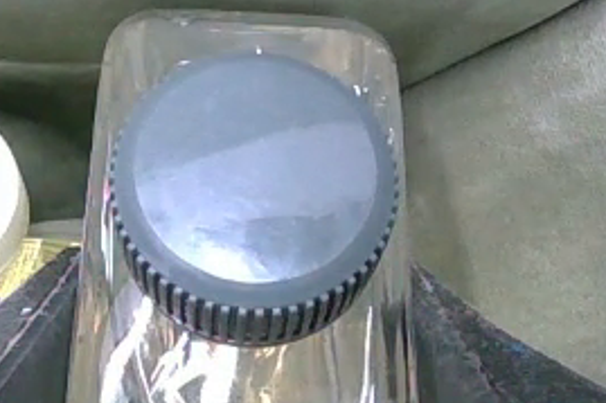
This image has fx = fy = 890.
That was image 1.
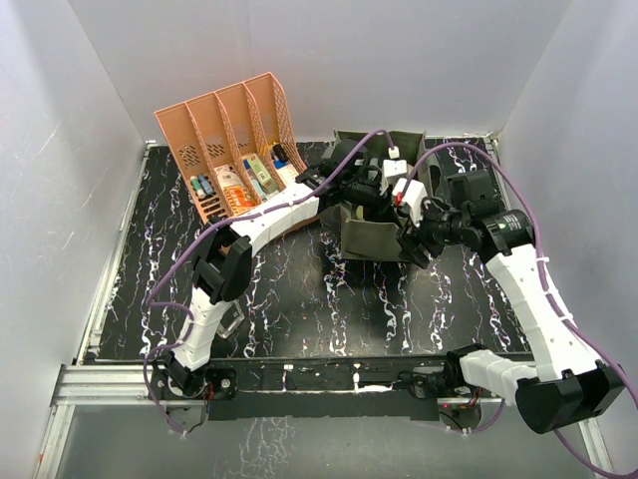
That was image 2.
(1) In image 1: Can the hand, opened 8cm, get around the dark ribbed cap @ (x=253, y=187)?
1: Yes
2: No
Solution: 1
